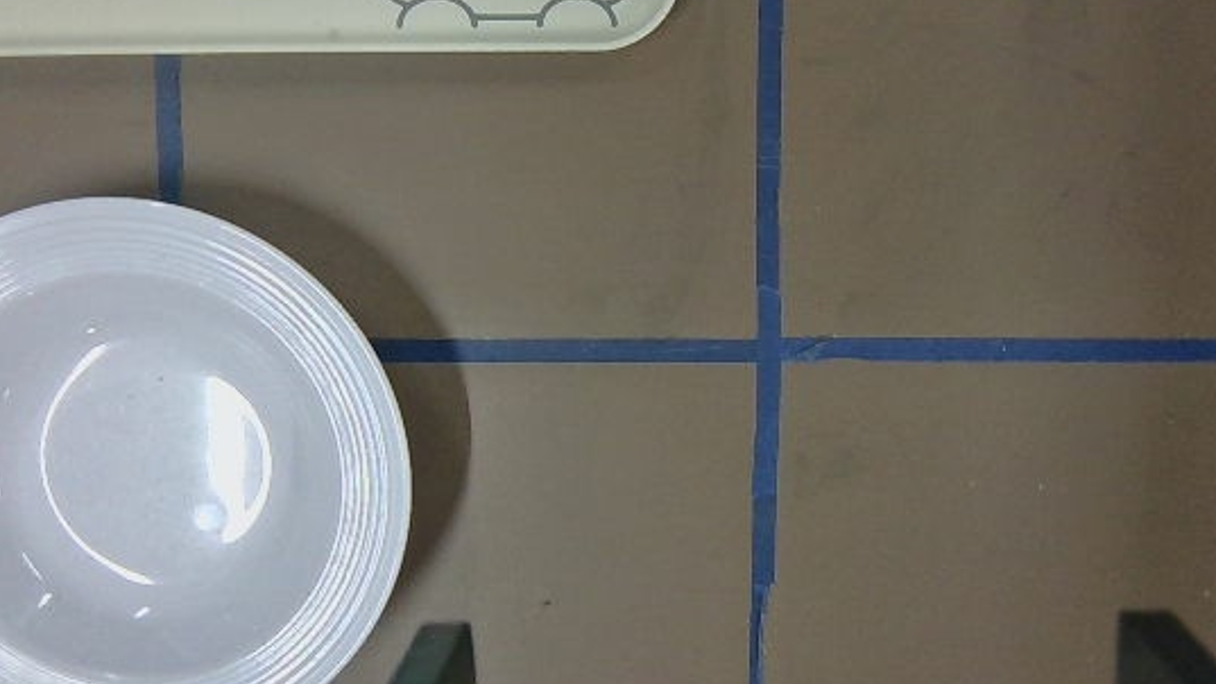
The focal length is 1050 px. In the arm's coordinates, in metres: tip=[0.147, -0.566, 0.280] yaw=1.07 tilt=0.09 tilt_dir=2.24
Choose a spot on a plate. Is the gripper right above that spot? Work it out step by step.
Plate: at (166, 476)
Going straight down, the gripper lands at: (719, 378)
Gap right in the picture ≈ -0.228 m
Gap up in the picture ≈ -0.035 m
Picture right, in the arm's axes = (cos(yaw), sin(yaw)) = (cos(1.07), sin(1.07)) = (0.480, 0.877)
Picture up, in the arm's axes = (-sin(yaw), cos(yaw)) = (-0.877, 0.480)
Move = gap right · picture right + gap up · picture up = -0.228 · (0.480, 0.877) + (-0.035) · (-0.877, 0.480) = (-0.079, -0.217) m
Target = tip + move = (0.147, -0.566) + (-0.079, -0.217) = (0.068, -0.783) m
Length of the move = √((-0.079)² + (-0.217)²) = 0.231 m
Lined up (within 0.02 m)? 0.231 ≥ 0.02, so no
